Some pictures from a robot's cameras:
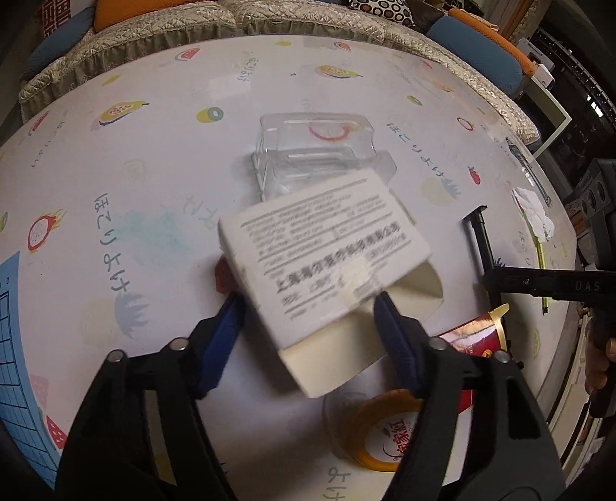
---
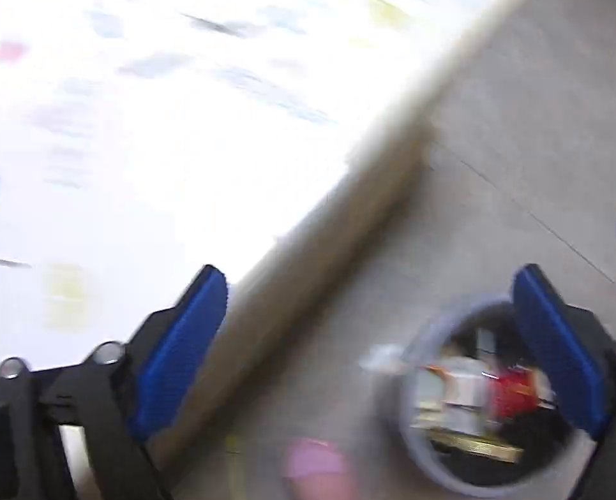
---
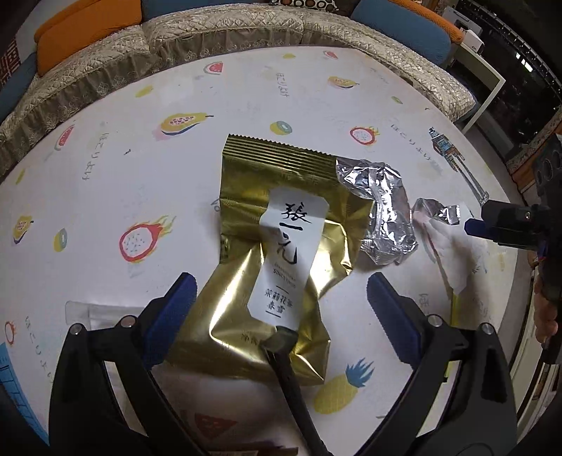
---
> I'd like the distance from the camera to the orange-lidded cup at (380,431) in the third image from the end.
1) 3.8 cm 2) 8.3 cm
2
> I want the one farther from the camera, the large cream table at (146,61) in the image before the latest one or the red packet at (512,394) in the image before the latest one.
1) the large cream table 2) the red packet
2
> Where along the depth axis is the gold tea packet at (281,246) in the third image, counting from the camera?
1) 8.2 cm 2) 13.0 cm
2
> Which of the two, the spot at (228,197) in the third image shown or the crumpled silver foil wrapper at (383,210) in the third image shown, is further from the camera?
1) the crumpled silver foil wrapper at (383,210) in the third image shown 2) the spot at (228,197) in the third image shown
1
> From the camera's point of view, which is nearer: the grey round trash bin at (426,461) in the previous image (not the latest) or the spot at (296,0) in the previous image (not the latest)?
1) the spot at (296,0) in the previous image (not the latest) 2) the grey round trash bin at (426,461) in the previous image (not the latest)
1
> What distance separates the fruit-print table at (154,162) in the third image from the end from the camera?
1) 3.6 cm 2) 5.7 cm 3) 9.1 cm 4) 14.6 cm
4
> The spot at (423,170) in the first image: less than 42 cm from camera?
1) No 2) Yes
2
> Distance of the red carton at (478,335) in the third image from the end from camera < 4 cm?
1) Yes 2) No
2
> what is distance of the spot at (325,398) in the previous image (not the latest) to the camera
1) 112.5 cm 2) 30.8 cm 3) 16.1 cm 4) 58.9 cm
4
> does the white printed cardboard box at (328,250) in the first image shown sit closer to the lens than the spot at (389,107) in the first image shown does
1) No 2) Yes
2
